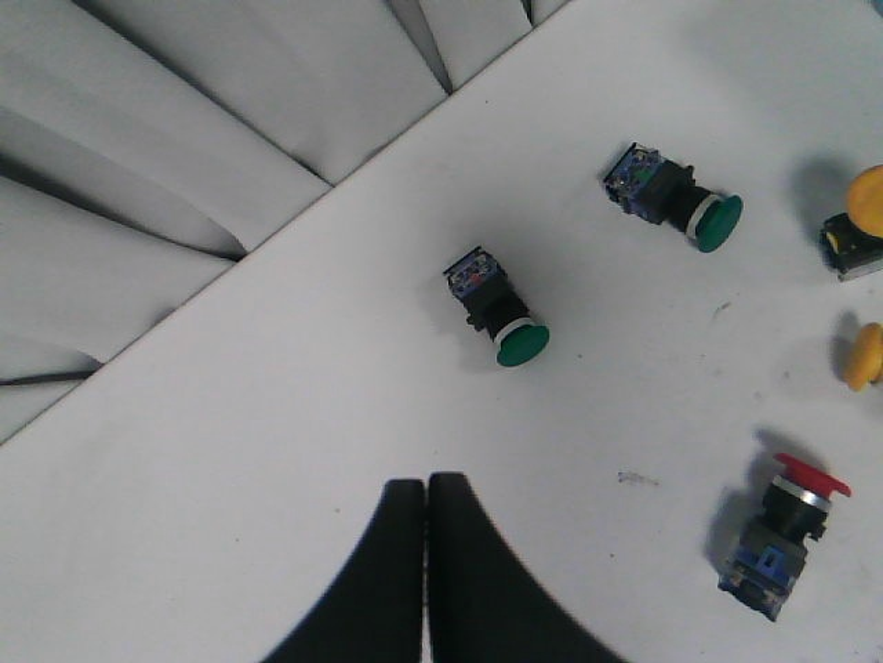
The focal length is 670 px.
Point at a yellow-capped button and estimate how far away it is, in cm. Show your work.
Pixel: (862, 369)
Edges: (862, 328), (862, 387)
Size in pixels = 387 - 328 = 59 px
True size ≈ 3.2 cm
Depth = focal length × true size / size in pixels = 670 × 3.2 / 59 = 36.3 cm
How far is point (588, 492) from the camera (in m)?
0.41
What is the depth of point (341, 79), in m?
0.42
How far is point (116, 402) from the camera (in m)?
0.55
